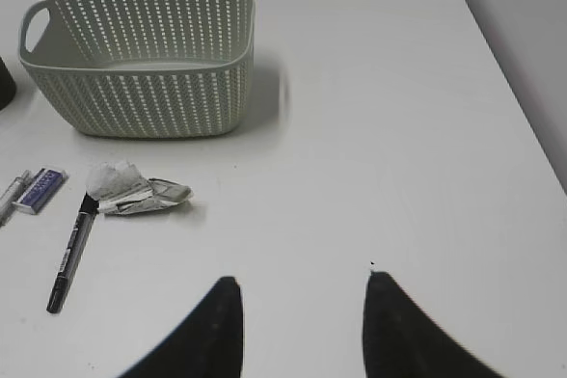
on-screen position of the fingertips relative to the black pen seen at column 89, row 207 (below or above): below
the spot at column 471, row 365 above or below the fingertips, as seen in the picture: below
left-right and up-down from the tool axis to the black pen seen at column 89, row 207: 181 mm left / 91 mm down
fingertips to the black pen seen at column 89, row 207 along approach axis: 278 mm
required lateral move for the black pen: left
